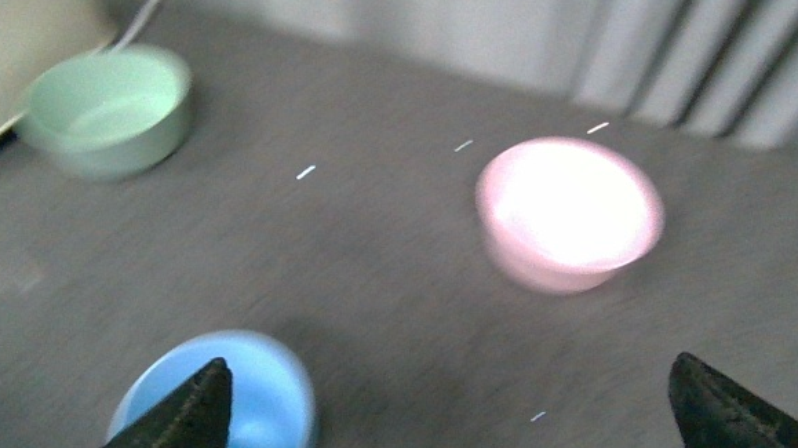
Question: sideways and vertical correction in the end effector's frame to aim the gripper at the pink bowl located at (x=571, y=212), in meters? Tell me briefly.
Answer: Go 0.120 meters right and 0.120 meters down.

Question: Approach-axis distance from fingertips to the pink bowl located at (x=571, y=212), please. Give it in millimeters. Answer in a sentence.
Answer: The fingertips would come level with the pink bowl located at (x=571, y=212) after a forward move of 306 millimeters.

